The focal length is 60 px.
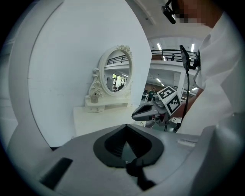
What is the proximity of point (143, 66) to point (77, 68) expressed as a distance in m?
1.320

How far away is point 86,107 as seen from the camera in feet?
1.730

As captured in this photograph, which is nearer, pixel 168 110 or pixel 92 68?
pixel 168 110

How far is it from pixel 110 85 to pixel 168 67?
292.3cm

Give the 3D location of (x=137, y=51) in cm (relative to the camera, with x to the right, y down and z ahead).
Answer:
(28.2, -93.0, 95.2)

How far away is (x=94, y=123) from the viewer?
17.03 inches

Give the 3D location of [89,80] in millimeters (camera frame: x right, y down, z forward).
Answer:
(-384, -192, 581)

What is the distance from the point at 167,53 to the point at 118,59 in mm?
3547

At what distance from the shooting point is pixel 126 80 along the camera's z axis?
99.5 centimetres

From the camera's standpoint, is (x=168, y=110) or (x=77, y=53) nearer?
(x=168, y=110)

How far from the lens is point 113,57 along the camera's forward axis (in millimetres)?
663

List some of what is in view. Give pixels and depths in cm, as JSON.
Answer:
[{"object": "bottle", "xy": [95, 96], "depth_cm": 59.0}]

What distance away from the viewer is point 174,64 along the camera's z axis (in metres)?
1.890

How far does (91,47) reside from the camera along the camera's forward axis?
17.99 inches

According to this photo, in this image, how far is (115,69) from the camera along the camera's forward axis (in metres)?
0.770

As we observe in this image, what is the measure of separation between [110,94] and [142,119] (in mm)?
642

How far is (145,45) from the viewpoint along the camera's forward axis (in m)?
1.098
